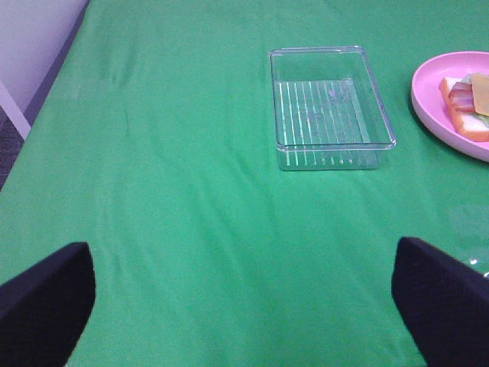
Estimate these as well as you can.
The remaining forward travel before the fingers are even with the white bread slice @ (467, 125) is 35 cm.
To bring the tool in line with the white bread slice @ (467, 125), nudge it right.
